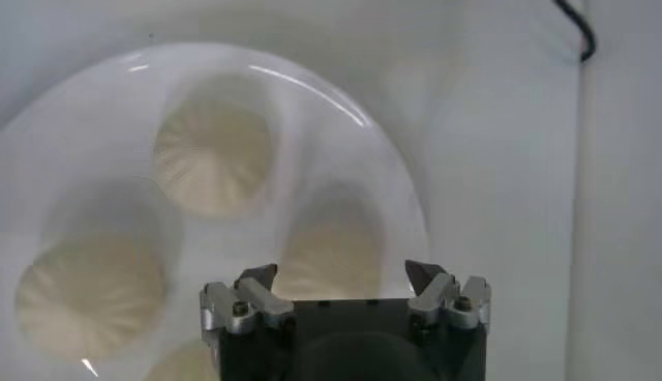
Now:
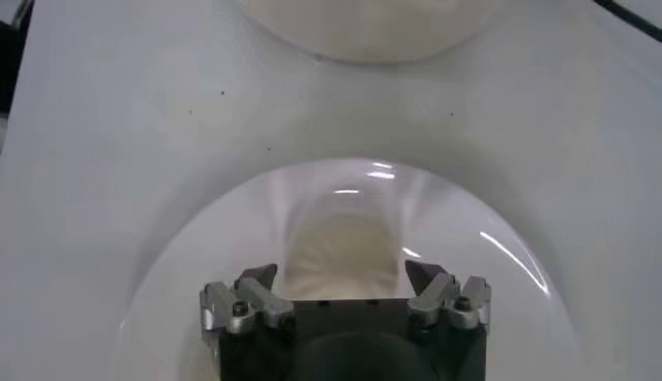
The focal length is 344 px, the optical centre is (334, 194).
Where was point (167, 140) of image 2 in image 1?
out of view
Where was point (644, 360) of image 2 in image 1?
[504, 245]
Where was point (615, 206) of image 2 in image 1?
[502, 109]
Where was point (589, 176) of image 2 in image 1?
[482, 78]
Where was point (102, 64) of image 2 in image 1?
out of view
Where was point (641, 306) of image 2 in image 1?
[510, 200]
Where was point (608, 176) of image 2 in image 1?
[500, 80]
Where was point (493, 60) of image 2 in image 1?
out of view
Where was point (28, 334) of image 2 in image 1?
out of view
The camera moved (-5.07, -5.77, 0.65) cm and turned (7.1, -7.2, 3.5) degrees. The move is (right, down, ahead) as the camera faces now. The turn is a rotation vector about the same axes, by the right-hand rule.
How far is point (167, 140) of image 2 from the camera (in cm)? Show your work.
Same point in image 1: out of view, so can't triangulate
Depth: about 26.2 cm
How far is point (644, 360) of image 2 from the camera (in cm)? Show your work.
Same point in image 1: (504, 245)
Lens distortion: small
Without the rotation = (504, 245) rotated by (-7.1, 7.2, -3.5) degrees = (572, 282)
Parallax in y = 282 - 360 = -78 px
Pixels from centre = 282 - 194 = 88 px
Depth = (focal length * move down - pixels from centre * move ahead) / parallax = (344 * (-5.77) - 88 * 0.65) / (-78) = (-1984.88 - 57.2) / (-78) = -2042.08 / (-78) = 26.2 cm
